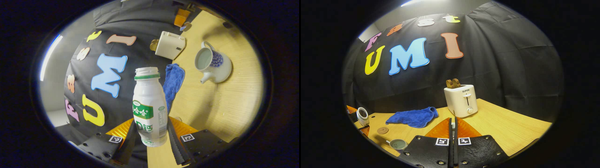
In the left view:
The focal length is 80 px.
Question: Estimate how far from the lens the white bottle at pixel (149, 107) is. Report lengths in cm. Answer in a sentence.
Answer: The distance from the camera to the white bottle at pixel (149, 107) is 9.6 cm.

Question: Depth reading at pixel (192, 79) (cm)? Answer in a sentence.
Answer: Along the camera's viewing axis, pixel (192, 79) is 28.2 cm out.

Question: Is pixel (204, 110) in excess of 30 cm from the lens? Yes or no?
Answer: No

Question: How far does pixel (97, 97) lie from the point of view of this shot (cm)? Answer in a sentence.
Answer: The range from the camera to pixel (97, 97) is 53.6 cm.

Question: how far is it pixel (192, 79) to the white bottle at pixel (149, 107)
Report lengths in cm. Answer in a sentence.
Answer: The distance separating pixel (192, 79) and the white bottle at pixel (149, 107) is roughly 26.7 cm.

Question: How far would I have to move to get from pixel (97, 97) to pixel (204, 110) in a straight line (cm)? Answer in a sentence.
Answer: The distance of pixel (97, 97) from pixel (204, 110) is about 72.8 cm.

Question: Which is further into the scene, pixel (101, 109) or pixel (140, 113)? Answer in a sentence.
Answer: Comparing how far pixel (101, 109) and pixel (140, 113) are from the camera, the farther is pixel (101, 109).

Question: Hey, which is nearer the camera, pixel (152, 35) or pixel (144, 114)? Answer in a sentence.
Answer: Looking at pixel (152, 35) and pixel (144, 114), what sits nearer the lens is pixel (144, 114).

